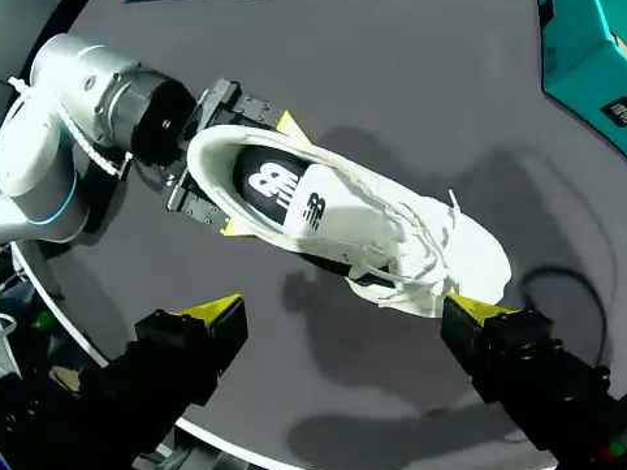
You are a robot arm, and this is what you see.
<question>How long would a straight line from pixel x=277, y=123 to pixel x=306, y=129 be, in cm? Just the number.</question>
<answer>4.8</answer>
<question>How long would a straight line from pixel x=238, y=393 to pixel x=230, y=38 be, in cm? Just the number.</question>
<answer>45.4</answer>
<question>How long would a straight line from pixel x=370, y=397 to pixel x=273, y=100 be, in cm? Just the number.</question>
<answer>35.5</answer>
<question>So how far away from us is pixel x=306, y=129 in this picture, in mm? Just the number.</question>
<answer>272</answer>
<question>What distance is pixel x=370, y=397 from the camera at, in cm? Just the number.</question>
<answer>28.0</answer>
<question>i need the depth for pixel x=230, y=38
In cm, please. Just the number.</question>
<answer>28.0</answer>
